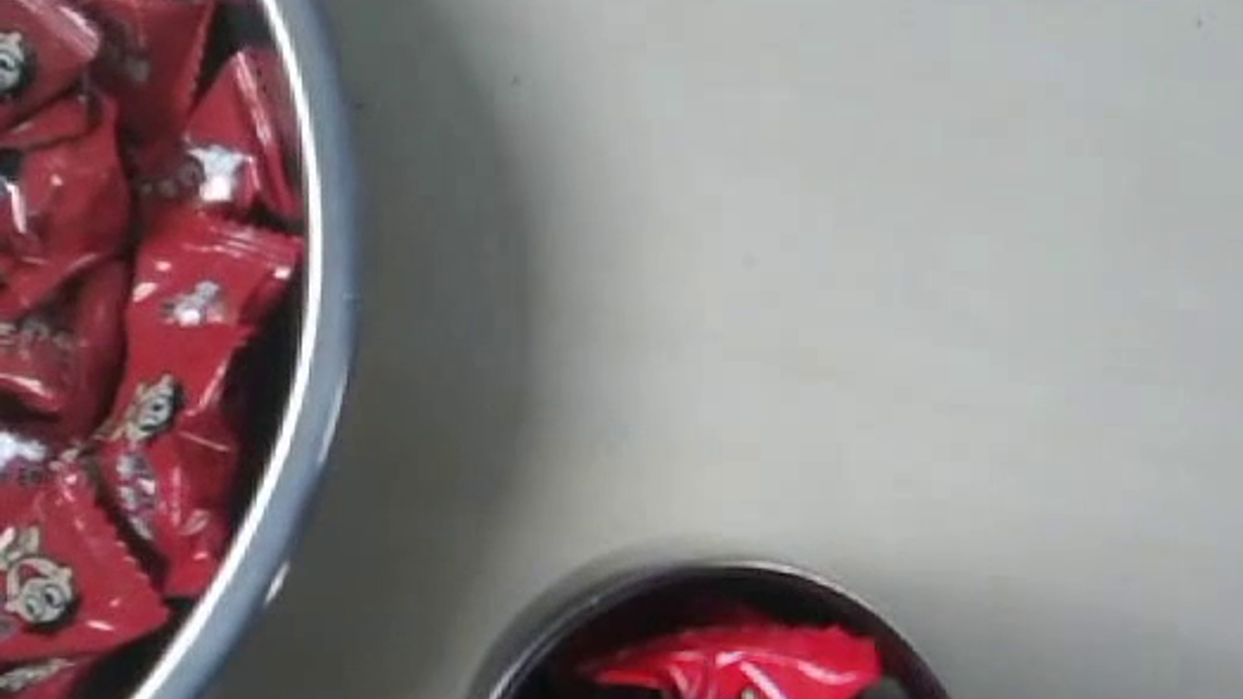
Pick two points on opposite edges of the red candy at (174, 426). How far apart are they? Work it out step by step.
Real span ≈ 5.4 cm
Edges: (145, 542), (227, 224)
Apparent span = √((227 - 145)² + (542 - 224)²) = 328 px
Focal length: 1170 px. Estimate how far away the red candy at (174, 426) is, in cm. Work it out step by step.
Depth = focal length × real span / apparent span = 1170 × 5.4 / 328 = 19.3 cm
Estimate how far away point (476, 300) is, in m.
0.220
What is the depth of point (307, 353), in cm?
17.9
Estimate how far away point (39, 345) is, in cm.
19.1
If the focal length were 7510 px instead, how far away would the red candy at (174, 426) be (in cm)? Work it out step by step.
Depth = focal length × real span / apparent span = 7510 × 5.4 / 328 = 123.6 cm
